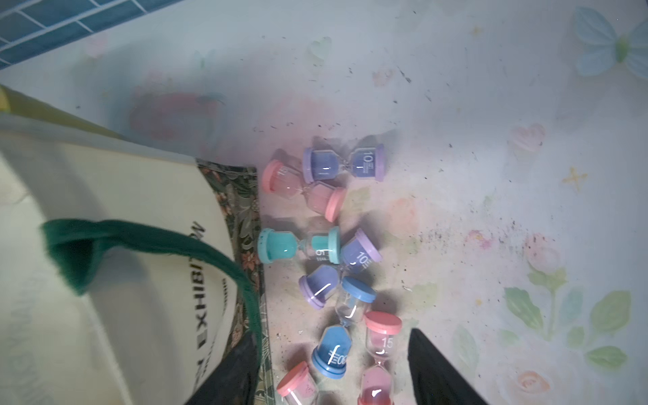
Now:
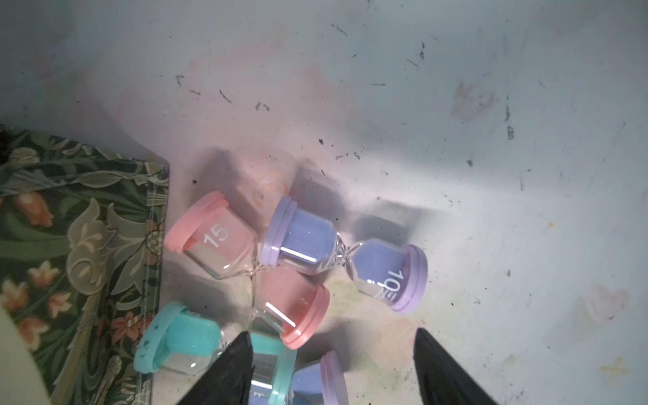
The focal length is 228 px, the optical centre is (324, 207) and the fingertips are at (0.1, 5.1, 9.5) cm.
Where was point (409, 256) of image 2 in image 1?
[376, 148]
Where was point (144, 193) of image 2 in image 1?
[247, 181]
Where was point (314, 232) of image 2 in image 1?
[325, 157]
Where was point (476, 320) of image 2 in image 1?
[447, 182]
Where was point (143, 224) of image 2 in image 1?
[248, 198]
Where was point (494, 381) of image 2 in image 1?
[486, 221]
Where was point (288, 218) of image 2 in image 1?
[311, 155]
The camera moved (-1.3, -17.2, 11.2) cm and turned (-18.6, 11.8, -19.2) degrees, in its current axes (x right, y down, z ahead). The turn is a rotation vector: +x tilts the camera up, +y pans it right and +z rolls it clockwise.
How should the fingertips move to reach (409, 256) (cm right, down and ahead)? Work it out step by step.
Match in image 1: (376, 148)
Lens distortion: small
With the camera's turn undone = (376, 148) rotated by (18.6, -11.8, 19.2) degrees = (364, 80)
Parallax in y = 80 - 256 = -176 px
Pixels from centre = 80 - 207 = -127 px
Depth = (focal length * move down - pixels from centre * move ahead) / parallax = (228 * (-17.2) - (-127) * 11.2) / (-176) = (-3921.6 - (-1422.4)) / (-176) = -2499.2 / (-176) = 14.2 cm
Right of the camera: about 5.3 cm
Down from the camera: about 2.9 cm
From the fingertips = (right, down, depth) - fingertips = (5.3, 2.9, 14.2) - (0.1, 5.1, 9.5) = (5.2, -2.2, 4.7) cm
Between the fingers? no
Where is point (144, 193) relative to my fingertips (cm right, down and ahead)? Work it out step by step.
Match in image 1: (247, 181)
Lens distortion: small
With the camera's turn undone = (247, 181) rotated by (18.6, -11.8, 19.2) degrees = (207, 54)
Parallax in y = 54 - 193 = -139 px
Pixels from centre = 54 - 207 = -153 px
Depth = (focal length * move down - pixels from centre * move ahead) / parallax = (228 * (-17.2) - (-153) * 11.2) / (-139) = (-3921.6 - (-1713.6)) / (-139) = -2208 / (-139) = 15.9 cm
Right of the camera: about -12.7 cm
Down from the camera: about -0.9 cm
From the fingertips = (right, down, depth) - fingertips = (-12.7, -0.9, 15.9) - (0.1, 5.1, 9.5) = (-12.8, -6.0, 6.4) cm
Between the fingers? no
